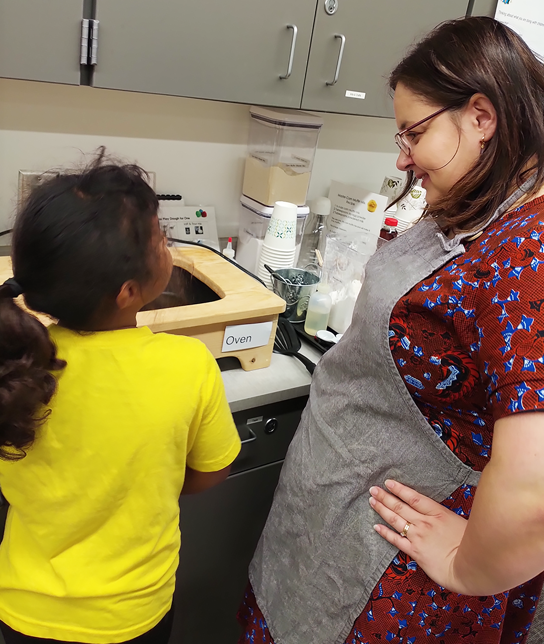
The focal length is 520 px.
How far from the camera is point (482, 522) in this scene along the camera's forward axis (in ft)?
1.97

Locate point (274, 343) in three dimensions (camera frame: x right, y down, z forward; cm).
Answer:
(1, 5, 120)

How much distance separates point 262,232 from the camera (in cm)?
156

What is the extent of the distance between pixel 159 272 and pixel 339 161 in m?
1.31

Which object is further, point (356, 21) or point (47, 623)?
point (356, 21)

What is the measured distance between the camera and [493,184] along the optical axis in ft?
2.40

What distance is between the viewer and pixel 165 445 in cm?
66

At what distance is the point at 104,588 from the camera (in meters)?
0.68

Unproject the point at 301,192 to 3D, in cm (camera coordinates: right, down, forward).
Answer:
(9, -39, 157)

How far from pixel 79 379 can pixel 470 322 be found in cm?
47

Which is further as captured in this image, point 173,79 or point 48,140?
point 48,140

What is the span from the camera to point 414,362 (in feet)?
2.31

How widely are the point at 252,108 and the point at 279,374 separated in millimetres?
847

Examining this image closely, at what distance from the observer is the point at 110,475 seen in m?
0.64

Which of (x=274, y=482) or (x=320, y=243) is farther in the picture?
(x=320, y=243)

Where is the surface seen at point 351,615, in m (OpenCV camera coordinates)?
(0.12, 0.46, 0.81)

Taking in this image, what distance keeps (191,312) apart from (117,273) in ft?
1.21

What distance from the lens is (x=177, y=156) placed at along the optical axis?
1484 millimetres

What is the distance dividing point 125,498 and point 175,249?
0.52 metres

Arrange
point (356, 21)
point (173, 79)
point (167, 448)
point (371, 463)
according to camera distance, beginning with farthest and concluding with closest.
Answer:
1. point (356, 21)
2. point (173, 79)
3. point (371, 463)
4. point (167, 448)

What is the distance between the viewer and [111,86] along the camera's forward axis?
0.95 meters

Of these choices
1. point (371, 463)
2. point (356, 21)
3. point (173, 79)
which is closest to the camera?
point (371, 463)

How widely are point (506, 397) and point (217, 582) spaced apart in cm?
97
